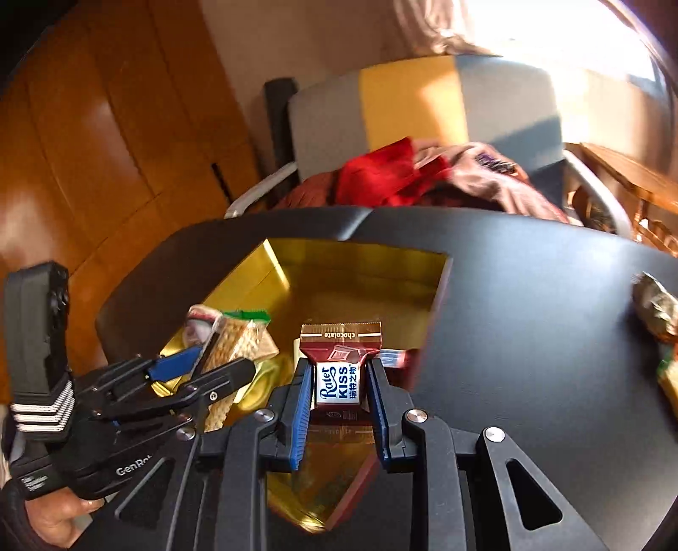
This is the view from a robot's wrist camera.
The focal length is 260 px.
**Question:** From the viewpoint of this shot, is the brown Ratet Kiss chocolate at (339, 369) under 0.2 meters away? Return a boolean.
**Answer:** True

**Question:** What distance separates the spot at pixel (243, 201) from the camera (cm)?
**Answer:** Maybe 88.3 centimeters.

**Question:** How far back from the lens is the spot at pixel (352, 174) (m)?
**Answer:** Close to 0.733 meters.

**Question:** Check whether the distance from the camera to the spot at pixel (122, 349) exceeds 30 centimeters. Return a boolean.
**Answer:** True

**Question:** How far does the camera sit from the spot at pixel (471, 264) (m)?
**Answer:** Depth: 0.311 meters.

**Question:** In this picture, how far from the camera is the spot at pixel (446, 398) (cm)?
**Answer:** About 20.3 centimeters from the camera.

